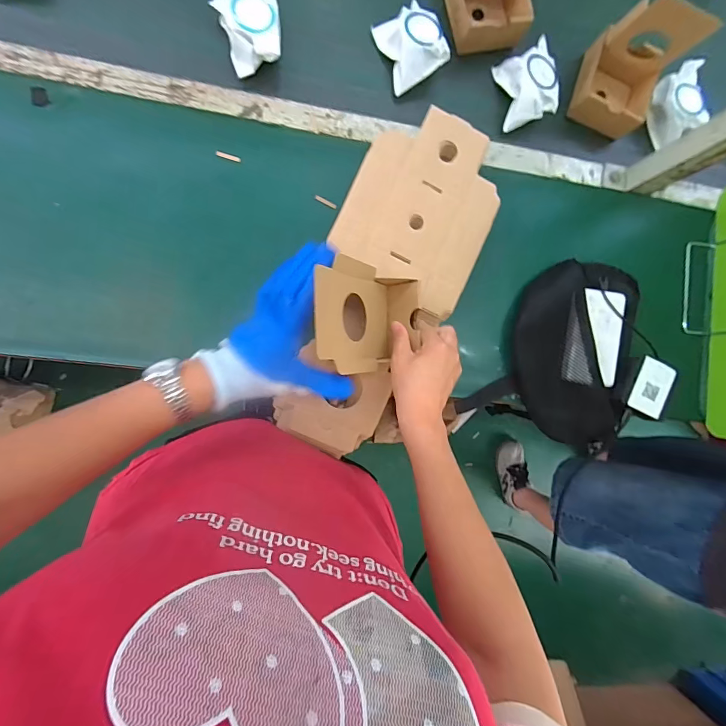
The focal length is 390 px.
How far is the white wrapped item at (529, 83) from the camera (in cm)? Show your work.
Edges: (541, 35), (556, 112)
Actual size ≈ 11.9 cm
Size in pixels = √((556 − 541)² + (112 − 35)²) = 78 px
Depth = focal length × actual size ÷ size in pixels = 390 × 11.9 ÷ 78 = 59.5 cm
